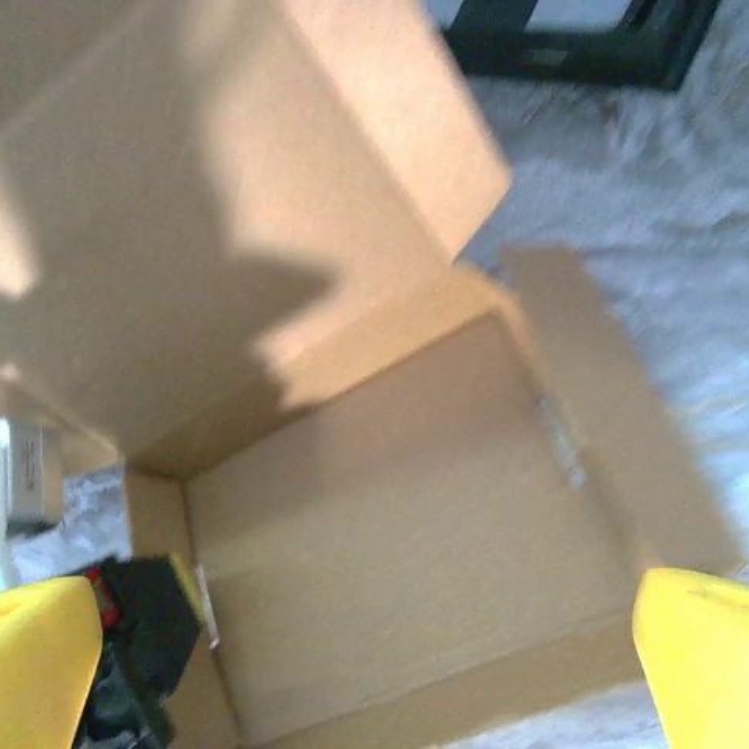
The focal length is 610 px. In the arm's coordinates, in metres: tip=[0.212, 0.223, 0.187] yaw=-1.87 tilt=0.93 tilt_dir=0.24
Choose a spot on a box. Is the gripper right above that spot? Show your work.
Box: at (177, 248)
Where the gripper would land: (625, 580)
Gap right in the picture ~ -0.121 m
Gap up in the picture ~ 0.127 m
Picture right, in the arm's axes = (cos(yaw), sin(yaw)) = (cos(-1.87), sin(-1.87)) = (-0.295, -0.956)
Picture up, in the arm's axes = (-sin(yaw), cos(yaw)) = (0.956, -0.295)
Move = gap right * picture right + gap up * picture up = -0.121 * (-0.295, -0.956) + 0.127 * (0.956, -0.295) = (0.157, 0.078) m
New position = tip + move = (0.212, 0.223) + (0.157, 0.078) = (0.369, 0.301) m
Length of the move = sqrt(0.157**2 + 0.078**2) = 0.175 m
Lined up (within 0.02 m)? 0.175 >= 0.02, so no
